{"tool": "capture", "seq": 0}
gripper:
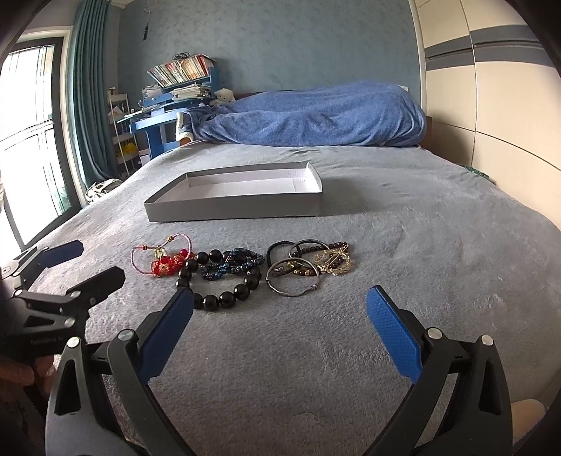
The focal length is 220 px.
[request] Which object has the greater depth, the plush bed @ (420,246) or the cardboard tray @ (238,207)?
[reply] The cardboard tray
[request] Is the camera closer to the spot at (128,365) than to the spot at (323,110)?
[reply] Yes
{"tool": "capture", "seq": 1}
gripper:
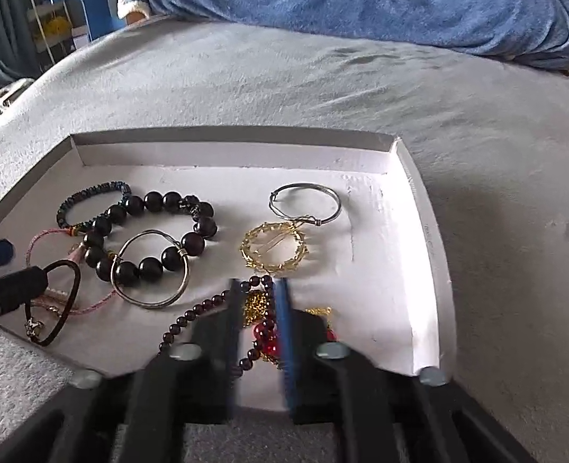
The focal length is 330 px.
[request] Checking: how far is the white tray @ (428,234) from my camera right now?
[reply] 16.4 cm
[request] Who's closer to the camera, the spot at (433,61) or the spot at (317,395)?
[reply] The spot at (317,395)
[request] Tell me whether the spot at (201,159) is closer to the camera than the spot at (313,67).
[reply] Yes
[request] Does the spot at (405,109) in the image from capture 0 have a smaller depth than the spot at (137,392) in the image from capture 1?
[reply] No
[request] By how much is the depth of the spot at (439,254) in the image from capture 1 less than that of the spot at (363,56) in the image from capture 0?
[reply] 119.2 cm
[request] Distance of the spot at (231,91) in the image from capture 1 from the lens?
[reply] 38.9 cm
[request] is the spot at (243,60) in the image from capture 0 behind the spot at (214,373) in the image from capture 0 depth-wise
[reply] Yes
